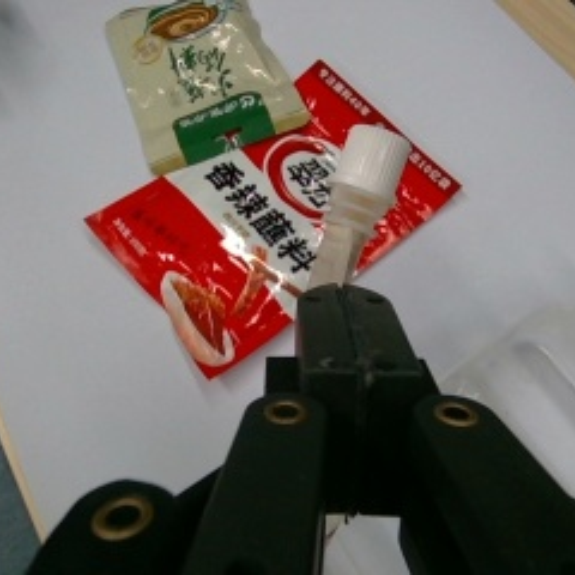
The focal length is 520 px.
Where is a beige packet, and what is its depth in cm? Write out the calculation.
Position in the image: (214, 101)
Endpoints: (128, 97), (269, 50)
Span in the image = √((269 - 128)² + (97 - 50)²) = 149 px
Physical span ≈ 12.4 cm
Distance from the camera = focal length × physical span / span in the image = 520 × 12.4 / 149 = 43.3 cm
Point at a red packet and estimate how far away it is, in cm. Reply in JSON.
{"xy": [212, 233], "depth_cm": 36.2}
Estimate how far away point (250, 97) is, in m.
0.416
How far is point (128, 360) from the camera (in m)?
0.347
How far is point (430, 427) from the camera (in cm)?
6.9
